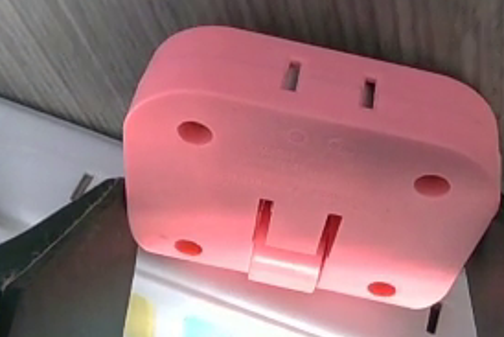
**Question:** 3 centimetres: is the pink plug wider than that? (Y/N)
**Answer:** Y.

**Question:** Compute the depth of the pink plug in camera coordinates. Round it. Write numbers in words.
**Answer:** Twelve centimetres.

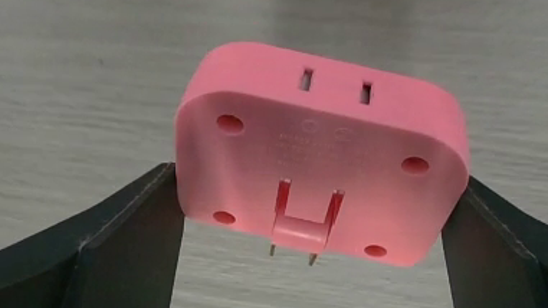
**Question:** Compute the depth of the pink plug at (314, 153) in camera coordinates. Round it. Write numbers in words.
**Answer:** Twelve centimetres.

